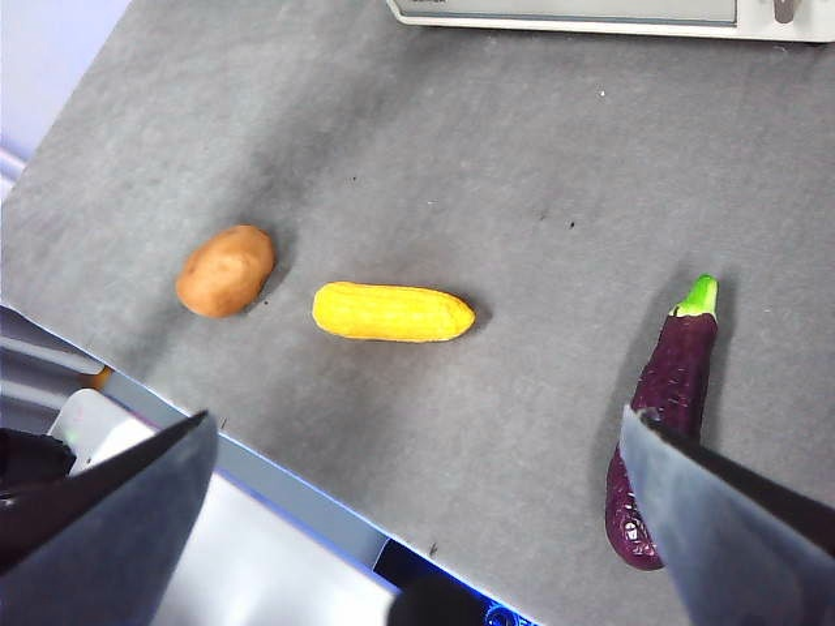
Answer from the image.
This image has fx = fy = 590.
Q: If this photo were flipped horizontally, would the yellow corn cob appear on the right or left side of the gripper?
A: right
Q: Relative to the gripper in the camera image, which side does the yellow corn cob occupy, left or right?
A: left
